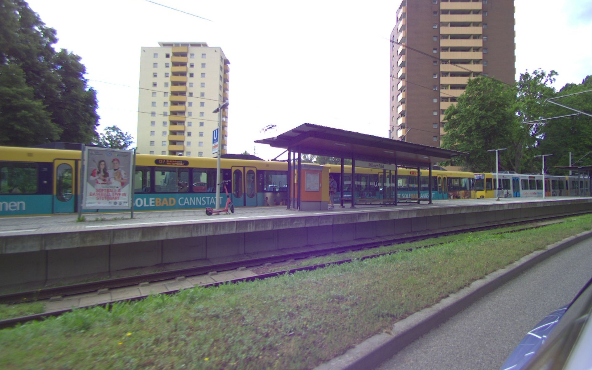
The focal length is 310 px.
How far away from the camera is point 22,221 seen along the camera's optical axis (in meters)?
9.39

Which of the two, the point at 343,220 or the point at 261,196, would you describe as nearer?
the point at 343,220

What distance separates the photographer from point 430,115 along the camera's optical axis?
223 ft

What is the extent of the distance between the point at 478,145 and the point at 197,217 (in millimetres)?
43077

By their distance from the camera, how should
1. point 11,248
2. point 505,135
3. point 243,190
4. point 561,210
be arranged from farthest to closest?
point 505,135, point 561,210, point 243,190, point 11,248

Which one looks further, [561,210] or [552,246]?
[561,210]

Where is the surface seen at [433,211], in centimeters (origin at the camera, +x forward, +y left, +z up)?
(1381, -637, -131)

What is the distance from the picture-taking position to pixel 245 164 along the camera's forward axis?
16.1 m

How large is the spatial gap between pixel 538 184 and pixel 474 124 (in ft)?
33.0

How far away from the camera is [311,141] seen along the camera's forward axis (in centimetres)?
1320

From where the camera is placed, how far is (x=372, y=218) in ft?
38.2

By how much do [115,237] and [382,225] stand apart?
32.3 feet

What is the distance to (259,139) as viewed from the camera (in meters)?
15.1

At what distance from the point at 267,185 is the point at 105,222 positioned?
1182 cm

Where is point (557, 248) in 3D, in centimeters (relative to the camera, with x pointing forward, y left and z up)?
(682, -592, -143)

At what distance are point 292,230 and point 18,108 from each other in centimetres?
1568

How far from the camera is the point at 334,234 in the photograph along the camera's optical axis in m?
11.5

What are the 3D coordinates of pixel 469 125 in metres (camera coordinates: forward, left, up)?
(40.54, -23.51, 7.12)

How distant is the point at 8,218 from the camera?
32.9ft

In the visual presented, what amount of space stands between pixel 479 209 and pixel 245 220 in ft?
43.7

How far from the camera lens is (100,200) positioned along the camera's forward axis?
9.60 meters

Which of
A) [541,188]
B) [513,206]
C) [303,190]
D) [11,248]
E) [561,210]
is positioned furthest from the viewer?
[541,188]

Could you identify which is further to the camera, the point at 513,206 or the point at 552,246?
the point at 513,206
